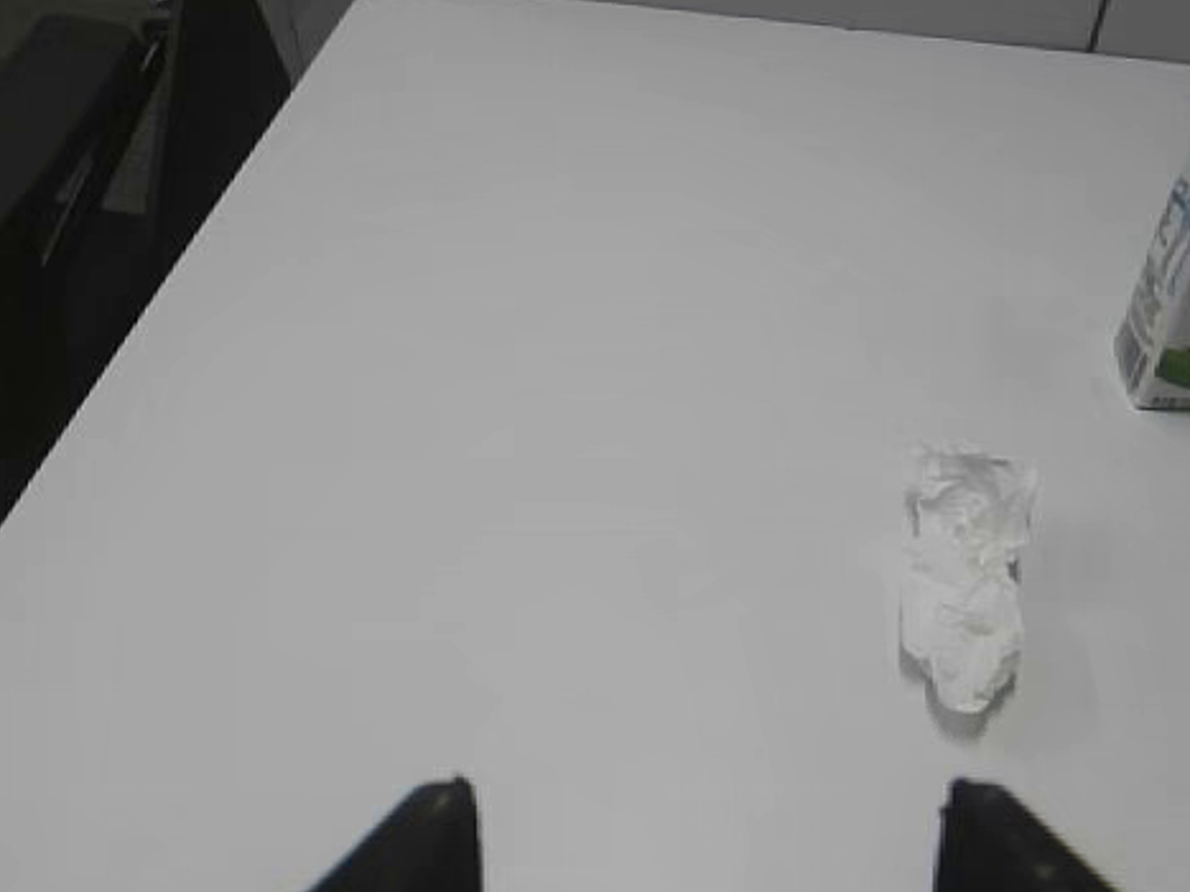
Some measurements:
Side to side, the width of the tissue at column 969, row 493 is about 3.3 cm.
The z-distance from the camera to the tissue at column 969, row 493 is 40.9 cm.
